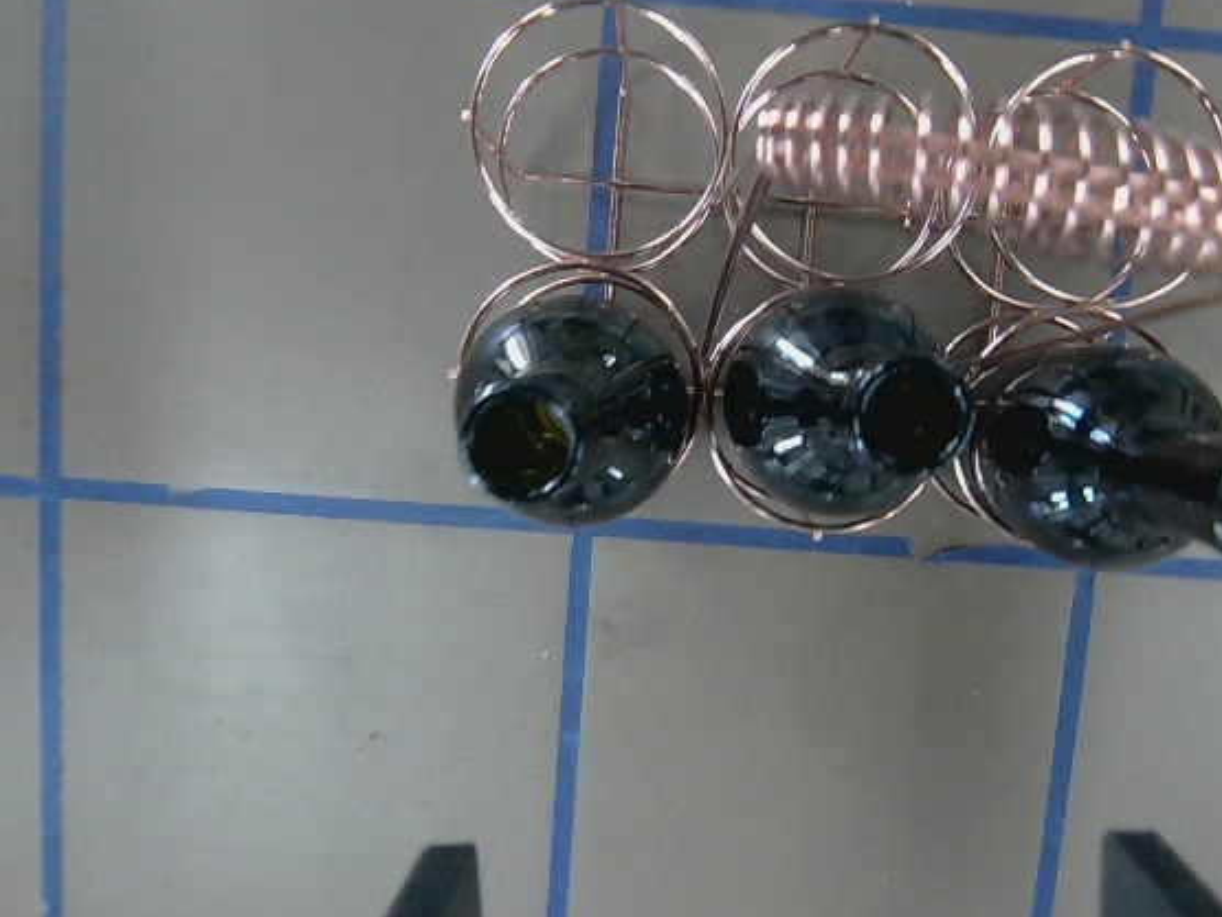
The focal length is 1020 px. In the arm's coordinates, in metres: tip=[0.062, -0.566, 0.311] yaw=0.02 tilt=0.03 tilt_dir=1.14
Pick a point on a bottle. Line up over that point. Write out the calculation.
Bottle: pixel (1106, 460)
Spot straight below the gripper: (727, 564)
Offset right in the picture ≈ 0.104 m
Offset up in the picture ≈ 0.056 m
Picture right, in the arm's axes = (cos(yaw), sin(yaw)) = (cos(0.02), sin(0.02)) = (1.000, 0.020)
Picture up, in the arm's axes = (-sin(yaw), cos(yaw)) = (-0.020, 1.000)
Move = offset right × picture right + offset up × picture up = 0.104 × (1.000, 0.020) + 0.056 × (-0.020, 1.000) = (0.103, 0.058) m
New position = tip + move = (0.062, -0.566) + (0.103, 0.058) = (0.165, -0.508) m
Distance to move = √(0.103² + 0.058²) = 0.118 m
Lined up before moving (within 0.02 m)? 0.118 ≥ 0.02, so no
